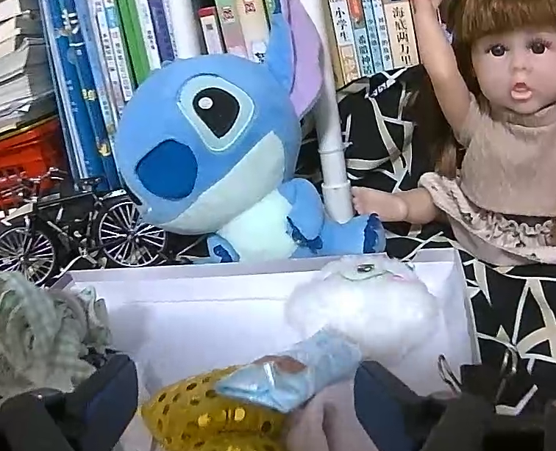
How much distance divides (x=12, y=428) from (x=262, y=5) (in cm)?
44.3

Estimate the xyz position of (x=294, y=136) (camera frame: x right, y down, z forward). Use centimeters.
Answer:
(1.2, -6.2, 37.9)

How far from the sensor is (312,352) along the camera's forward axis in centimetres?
26.4

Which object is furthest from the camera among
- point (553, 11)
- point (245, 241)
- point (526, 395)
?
point (245, 241)

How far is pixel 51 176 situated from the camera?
1.610ft

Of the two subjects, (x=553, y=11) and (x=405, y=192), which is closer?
(x=553, y=11)

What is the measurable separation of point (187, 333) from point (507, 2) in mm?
306

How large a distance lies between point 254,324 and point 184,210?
93 mm

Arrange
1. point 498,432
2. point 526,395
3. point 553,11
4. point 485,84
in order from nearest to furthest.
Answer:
point 498,432, point 526,395, point 553,11, point 485,84

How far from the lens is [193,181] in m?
0.364

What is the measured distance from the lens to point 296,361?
25.8 centimetres

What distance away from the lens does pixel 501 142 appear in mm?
362

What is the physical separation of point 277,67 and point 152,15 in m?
0.159

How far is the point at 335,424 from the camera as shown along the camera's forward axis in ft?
0.714

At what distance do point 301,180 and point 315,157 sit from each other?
0.307 feet

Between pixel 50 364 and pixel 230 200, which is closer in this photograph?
pixel 50 364

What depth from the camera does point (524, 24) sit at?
0.307 metres

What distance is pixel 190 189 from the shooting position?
0.367 m

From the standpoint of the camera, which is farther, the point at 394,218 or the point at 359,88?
the point at 359,88

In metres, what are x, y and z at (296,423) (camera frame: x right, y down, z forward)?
(0.009, 0.087, 0.232)

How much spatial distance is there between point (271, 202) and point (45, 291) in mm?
170

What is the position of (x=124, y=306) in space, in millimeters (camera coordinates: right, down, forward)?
(-119, 63, 414)

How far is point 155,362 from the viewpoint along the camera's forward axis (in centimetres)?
34.7
